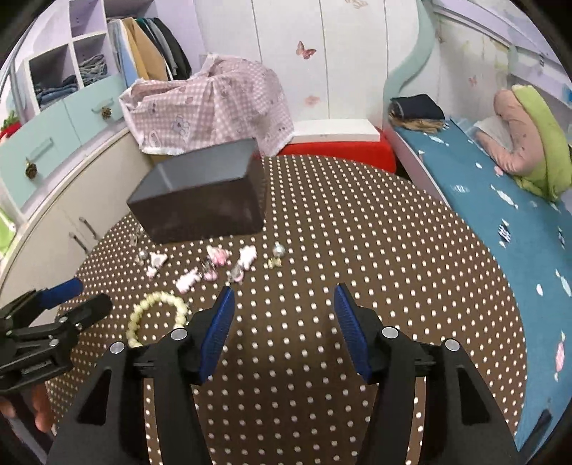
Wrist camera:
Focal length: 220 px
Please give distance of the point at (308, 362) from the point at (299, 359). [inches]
Just about 0.3 in.
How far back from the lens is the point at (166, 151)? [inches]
The depth is 30.4 in.
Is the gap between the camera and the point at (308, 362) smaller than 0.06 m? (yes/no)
no
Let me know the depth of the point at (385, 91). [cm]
That's 109.2 cm.
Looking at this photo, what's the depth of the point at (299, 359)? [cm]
It's about 13.9 cm away.
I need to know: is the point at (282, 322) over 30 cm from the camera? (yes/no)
no
